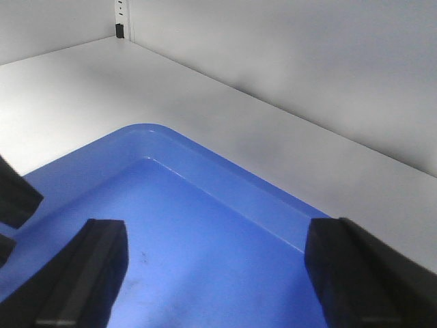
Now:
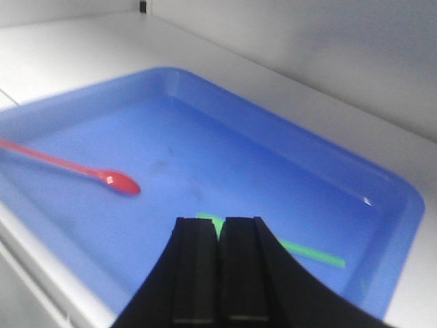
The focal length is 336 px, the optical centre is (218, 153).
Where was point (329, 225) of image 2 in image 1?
out of view
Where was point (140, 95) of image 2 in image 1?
[106, 170]
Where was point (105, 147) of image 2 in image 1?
hidden
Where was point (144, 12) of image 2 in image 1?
[121, 38]
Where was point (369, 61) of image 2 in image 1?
[387, 95]
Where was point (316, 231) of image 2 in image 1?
out of view
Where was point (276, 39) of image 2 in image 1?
[273, 68]
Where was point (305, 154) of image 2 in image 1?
hidden
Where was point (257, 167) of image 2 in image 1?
[258, 267]
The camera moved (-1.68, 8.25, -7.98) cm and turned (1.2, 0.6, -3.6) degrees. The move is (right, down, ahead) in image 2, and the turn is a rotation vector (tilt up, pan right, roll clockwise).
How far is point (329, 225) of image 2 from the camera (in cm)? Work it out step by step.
Match in image 1: out of view, so can't triangulate
Estimated depth ≈ 29.2 cm
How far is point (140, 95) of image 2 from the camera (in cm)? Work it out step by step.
Match in image 1: (106, 170)
Lens distortion: small
Without the rotation = (106, 170) rotated by (-1.2, -0.6, 3.6) degrees = (101, 170)
Shift in y = 170 − 95 = 75 px
Pixels from centre = 170 − 153 = 17 px
Depth = (focal length × move down − pixels from centre × move ahead) ÷ shift = (336 × 8.25 − 17 × (-7.98)) ÷ 75 = (2772 − (-135.66)) ÷ 75 = 2907.66 ÷ 75 = 38.8 cm
